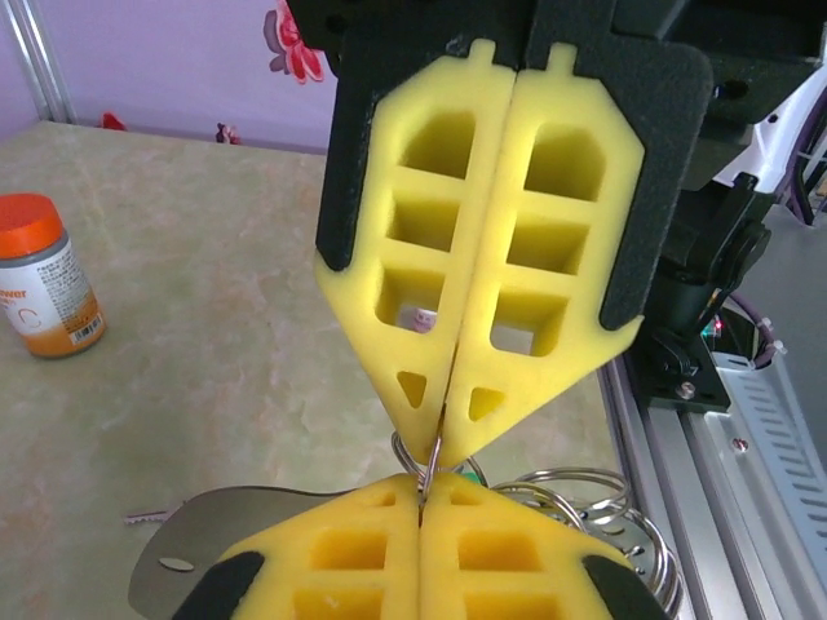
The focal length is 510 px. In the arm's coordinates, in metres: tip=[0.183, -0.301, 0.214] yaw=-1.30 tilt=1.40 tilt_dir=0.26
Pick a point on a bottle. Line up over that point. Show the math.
Bottle: pixel (47, 297)
Where the gripper would land: (419, 468)
Offset right in the image ≈ -0.244 m
Offset up in the image ≈ 0.206 m
Image right, in the arm's axes = (cos(yaw), sin(yaw)) = (cos(-1.30), sin(-1.30)) = (0.267, -0.964)
Image up, in the arm's axes = (-sin(yaw), cos(yaw)) = (0.964, 0.267)
Move = offset right × image right + offset up × image up = -0.244 × (0.267, -0.964) + 0.206 × (0.964, 0.267) = (0.133, 0.290) m
Goal = tip + move = (0.183, -0.301) + (0.133, 0.290) = (0.316, -0.011) m
Length of the move = √(0.133² + 0.290²) = 0.319 m
Already lined up (within 0.02 m)? 0.319 ≥ 0.02, so no
